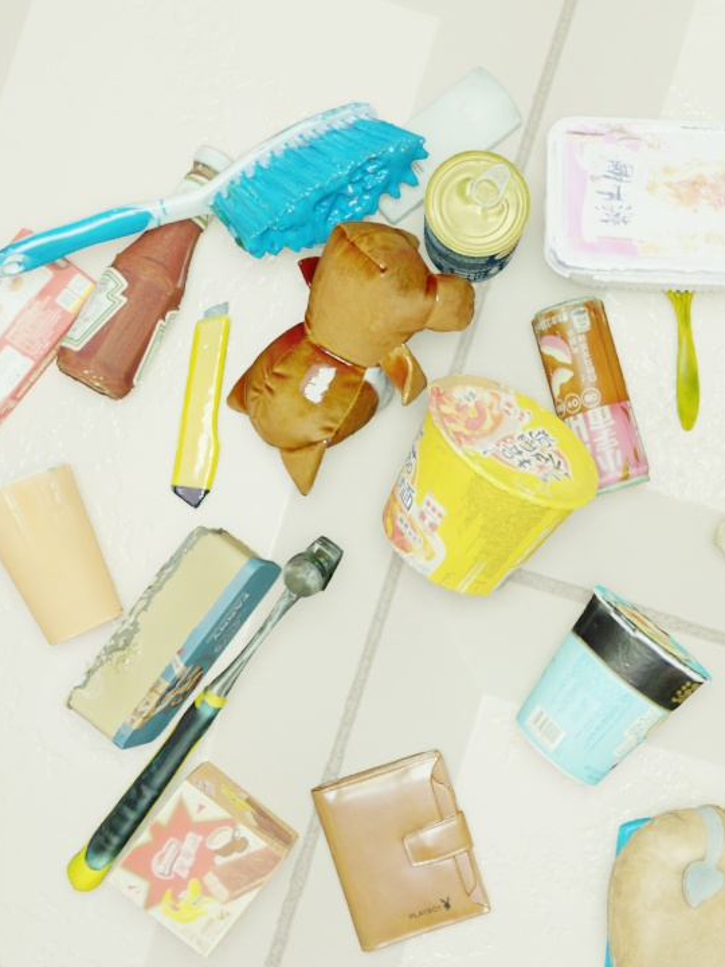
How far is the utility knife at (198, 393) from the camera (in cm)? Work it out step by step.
Edges: (220, 303), (190, 506)
Actual size across the view ≈ 15.9 cm
Apparent size = √((220 - 190)² + (506 - 303)²) = 205 px
Focal length ≈ 1230 px
Depth = focal length · actual size / apparent size = 1230 · 15.9 / 205 = 95.4 cm
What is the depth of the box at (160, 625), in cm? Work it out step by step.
Edges: (241, 543), (102, 733)
Actual size across the view ≈ 17.5 cm
Apparent size = √((241 - 102)² + (733 - 543)²) = 235 px
Depth = focal length · actual size / apparent size = 1230 · 17.5 / 235 = 91.6 cm
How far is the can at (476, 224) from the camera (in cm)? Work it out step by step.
Edges: (476, 150), (476, 283)
Actual size across the view ≈ 9.9 cm
Apparent size = 283 - 150 = 133 px
Depth = focal length · actual size / apparent size = 1230 · 9.9 / 133 = 91.6 cm
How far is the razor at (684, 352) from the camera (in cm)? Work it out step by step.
Edges: (679, 290), (692, 430)
Actual size across the view ≈ 10.9 cm
Apparent size = √((692 - 679)² + (430 - 290)²) = 141 px
Depth = focal length · actual size / apparent size = 1230 · 10.9 / 141 = 95.1 cm
